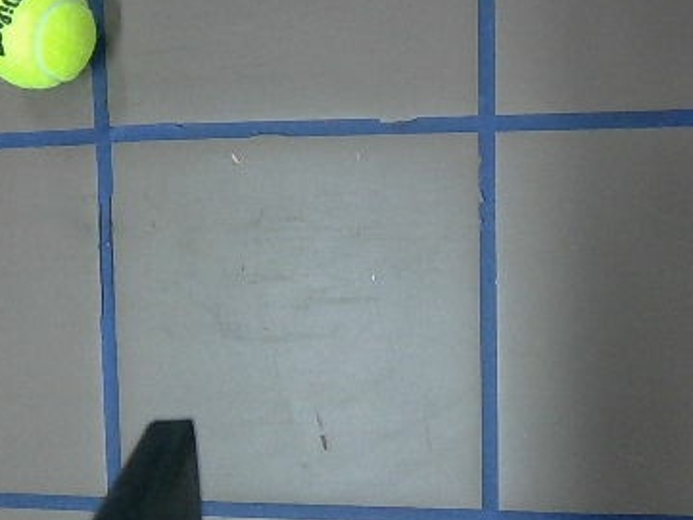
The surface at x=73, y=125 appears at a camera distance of 0.566 m.
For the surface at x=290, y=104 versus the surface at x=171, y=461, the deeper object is the surface at x=290, y=104.
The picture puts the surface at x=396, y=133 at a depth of 0.528 m.
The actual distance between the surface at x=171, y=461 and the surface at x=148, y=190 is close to 0.445 m.
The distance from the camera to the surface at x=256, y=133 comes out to 0.544 m.
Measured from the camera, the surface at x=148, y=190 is 0.561 m away.
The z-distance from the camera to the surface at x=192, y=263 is 0.561 m.
